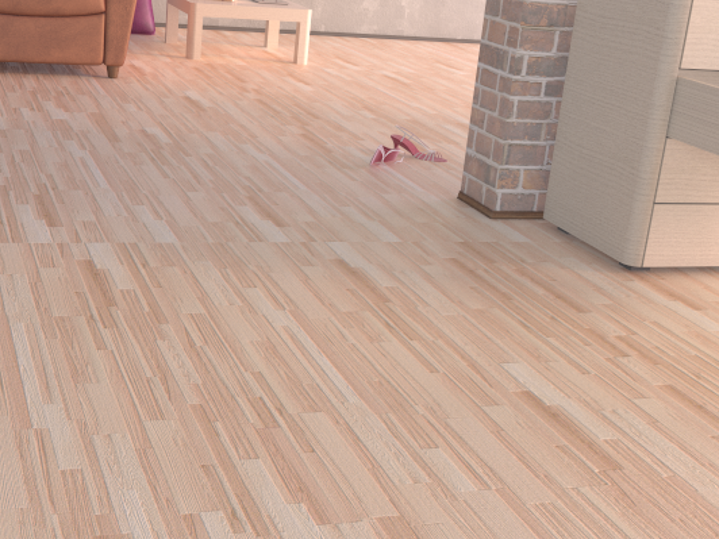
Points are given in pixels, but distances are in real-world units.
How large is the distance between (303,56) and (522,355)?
11.4 feet

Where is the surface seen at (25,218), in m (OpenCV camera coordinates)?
(-0.74, -0.11, 2.61)

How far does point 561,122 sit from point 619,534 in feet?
5.11

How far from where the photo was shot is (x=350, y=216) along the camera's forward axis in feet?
9.54

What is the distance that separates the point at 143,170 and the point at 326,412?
1.53m

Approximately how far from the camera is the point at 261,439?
168cm

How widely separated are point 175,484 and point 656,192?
4.82 feet

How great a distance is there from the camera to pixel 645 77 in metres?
2.60

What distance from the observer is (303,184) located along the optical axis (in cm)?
318

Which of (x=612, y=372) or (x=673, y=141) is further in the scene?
(x=673, y=141)

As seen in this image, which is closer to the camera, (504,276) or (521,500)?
(521,500)

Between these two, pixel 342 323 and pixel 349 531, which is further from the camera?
pixel 342 323

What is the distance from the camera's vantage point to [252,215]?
2.83m

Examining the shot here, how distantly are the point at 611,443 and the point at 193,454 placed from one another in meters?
0.63

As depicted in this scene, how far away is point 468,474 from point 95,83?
312cm

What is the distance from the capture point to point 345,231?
277cm

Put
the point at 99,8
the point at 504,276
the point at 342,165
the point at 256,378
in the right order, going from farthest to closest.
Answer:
the point at 99,8
the point at 342,165
the point at 504,276
the point at 256,378

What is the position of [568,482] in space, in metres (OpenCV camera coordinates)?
(0.29, 0.29, 1.65)

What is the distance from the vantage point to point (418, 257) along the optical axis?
2.63m

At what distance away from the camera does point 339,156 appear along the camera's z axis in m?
3.57

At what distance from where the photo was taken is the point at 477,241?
281 centimetres

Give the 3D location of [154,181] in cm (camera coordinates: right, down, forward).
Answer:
(-52, -22, 305)

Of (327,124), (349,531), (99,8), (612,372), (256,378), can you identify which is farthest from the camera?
(99,8)
